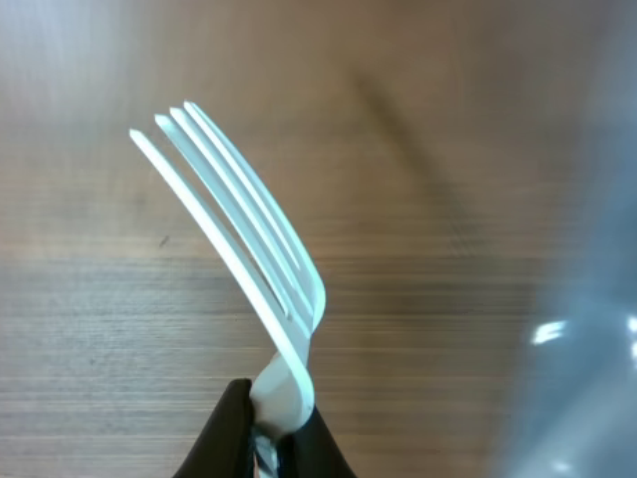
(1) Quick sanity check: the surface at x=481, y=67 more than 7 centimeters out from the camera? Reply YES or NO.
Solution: YES
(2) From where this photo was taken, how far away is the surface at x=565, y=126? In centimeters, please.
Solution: 15.7 centimeters
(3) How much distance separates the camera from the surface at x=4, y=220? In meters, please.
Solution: 0.155 meters
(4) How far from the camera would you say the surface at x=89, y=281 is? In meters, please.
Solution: 0.167 meters
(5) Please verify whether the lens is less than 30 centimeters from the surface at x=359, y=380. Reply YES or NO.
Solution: YES
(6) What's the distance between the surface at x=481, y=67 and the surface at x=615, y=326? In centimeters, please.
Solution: 12.0 centimeters
